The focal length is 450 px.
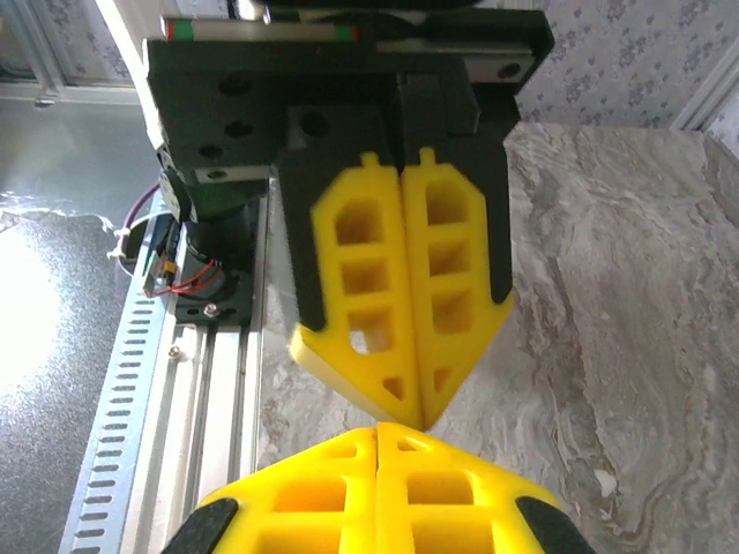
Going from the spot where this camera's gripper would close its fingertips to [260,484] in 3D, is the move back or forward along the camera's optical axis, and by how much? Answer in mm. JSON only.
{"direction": "back", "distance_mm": 25}

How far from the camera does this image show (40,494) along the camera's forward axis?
32.8 centimetres

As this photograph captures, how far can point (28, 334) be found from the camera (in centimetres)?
40.1

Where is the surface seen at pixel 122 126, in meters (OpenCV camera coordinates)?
(-0.326, -0.199, 0.587)

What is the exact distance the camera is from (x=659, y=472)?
1.278 feet

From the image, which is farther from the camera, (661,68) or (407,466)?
(661,68)

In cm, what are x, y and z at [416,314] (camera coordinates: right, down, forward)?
(1.0, 0.8, 10.4)

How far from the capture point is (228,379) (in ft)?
1.30

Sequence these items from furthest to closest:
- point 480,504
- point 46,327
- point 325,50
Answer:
point 46,327 > point 325,50 > point 480,504

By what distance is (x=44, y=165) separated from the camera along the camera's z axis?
0.52 meters

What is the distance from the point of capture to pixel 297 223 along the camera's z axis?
3.74 inches

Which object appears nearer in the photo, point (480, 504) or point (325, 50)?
point (480, 504)

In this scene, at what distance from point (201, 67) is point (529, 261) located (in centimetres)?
48.6

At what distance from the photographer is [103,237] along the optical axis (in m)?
0.47

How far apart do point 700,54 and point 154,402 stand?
899 millimetres

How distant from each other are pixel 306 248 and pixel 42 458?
37.3 cm

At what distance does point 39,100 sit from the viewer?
59.6 cm

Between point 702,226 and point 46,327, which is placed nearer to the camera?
point 46,327

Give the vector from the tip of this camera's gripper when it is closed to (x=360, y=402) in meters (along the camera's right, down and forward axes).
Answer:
(-0.003, -0.006, 0.014)

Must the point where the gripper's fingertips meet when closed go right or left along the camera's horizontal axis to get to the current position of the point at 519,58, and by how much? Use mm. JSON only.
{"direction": "right", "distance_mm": 39}

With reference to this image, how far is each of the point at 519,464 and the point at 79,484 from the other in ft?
1.14

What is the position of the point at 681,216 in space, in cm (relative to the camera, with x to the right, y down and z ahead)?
(42.3, -8.3, 60.8)

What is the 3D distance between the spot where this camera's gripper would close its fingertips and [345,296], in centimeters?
3.3

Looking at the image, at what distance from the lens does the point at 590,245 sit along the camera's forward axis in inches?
21.74

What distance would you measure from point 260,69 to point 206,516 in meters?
0.08

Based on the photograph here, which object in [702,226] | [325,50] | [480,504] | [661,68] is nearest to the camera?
[480,504]

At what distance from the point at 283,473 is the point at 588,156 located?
2.352 feet
